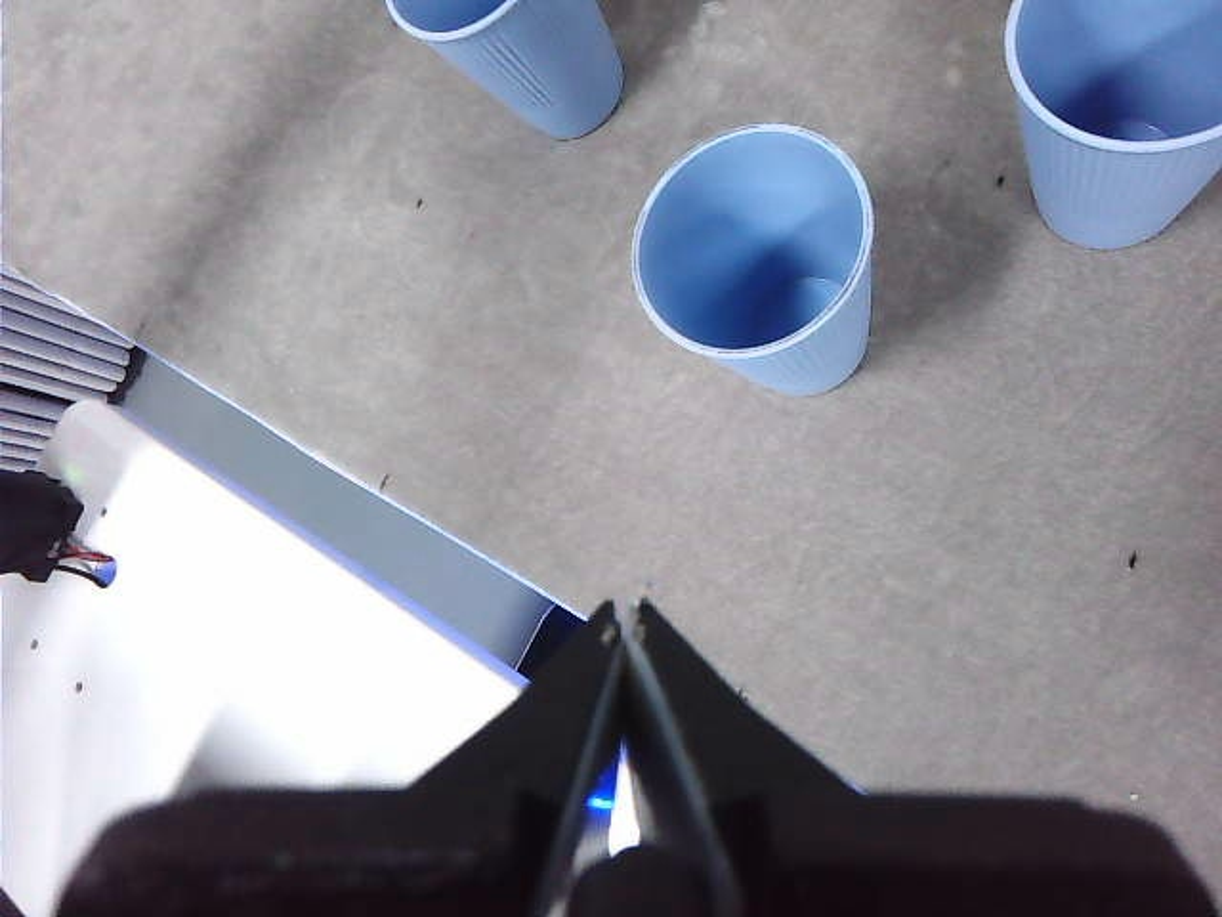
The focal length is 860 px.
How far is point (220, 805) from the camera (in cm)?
5.7
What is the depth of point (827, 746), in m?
0.354
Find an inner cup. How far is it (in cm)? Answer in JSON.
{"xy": [753, 230], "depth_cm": 33.5}
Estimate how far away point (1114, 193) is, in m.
0.292
